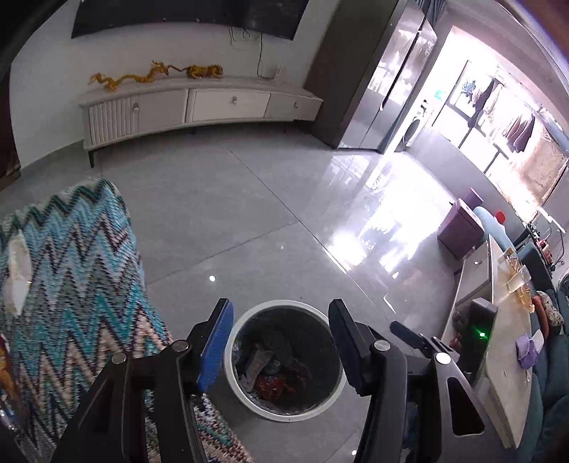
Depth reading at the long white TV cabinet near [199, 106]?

The long white TV cabinet near [199, 106] sits about 105.1cm away.

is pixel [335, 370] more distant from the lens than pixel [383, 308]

No.

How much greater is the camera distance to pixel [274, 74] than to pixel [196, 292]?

74.2cm.

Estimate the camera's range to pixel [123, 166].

About 89.9cm.

